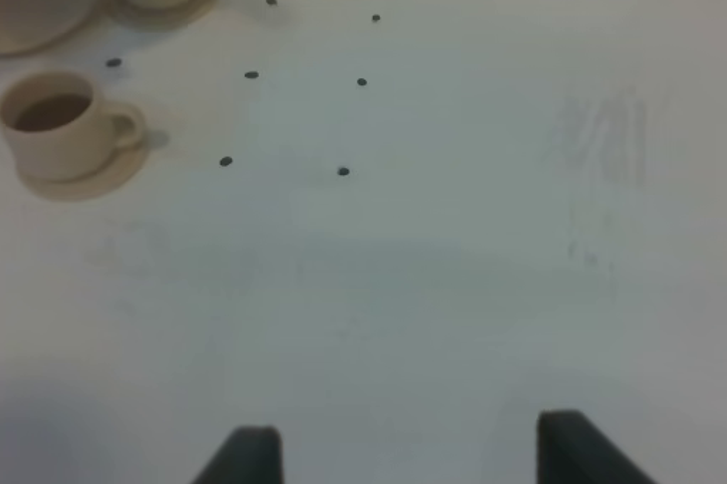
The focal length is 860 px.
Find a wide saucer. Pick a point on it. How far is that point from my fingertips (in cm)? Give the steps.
Where the fingertips would meet: pixel (390, 454), depth ≈ 12.0 cm
Wide saucer: pixel (128, 160), depth ≈ 46.5 cm
Ahead = object depth − fingertip depth = 46.5 − 12.0 = 34.5 cm
Right of the fingertips ≈ -13.3 cm
Down from the fingertips ≈ -7.2 cm
Straight-line distance = √(ahead² + right² + down²) = √(34.5² + (-13.3)² + (-7.2)²) = 37.7 cm
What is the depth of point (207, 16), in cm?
54.5
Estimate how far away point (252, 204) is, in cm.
45.0
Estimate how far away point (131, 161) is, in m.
0.467
